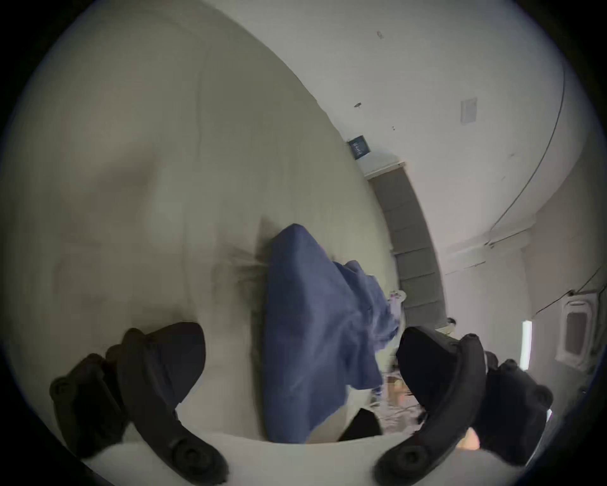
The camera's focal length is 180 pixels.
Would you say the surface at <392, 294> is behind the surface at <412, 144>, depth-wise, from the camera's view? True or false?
False.
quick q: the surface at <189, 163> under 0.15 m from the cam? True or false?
True.
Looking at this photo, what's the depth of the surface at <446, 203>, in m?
1.757 m.
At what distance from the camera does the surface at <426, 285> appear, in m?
0.847 m.
